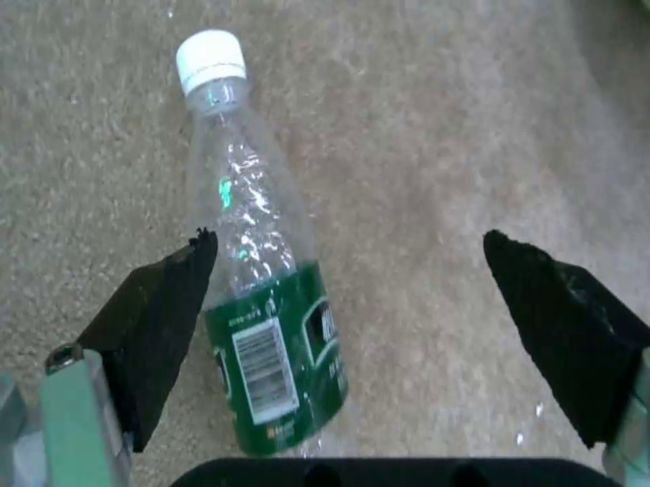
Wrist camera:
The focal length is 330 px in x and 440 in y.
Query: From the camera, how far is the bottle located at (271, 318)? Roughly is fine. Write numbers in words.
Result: Fifteen centimetres
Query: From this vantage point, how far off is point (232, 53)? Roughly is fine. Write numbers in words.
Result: Fifteen centimetres
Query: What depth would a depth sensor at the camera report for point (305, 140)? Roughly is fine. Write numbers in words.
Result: Twenty centimetres
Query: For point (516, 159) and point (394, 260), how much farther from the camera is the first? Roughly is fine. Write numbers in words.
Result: Five centimetres
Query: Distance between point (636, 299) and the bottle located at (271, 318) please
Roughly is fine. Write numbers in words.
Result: Forty-three centimetres
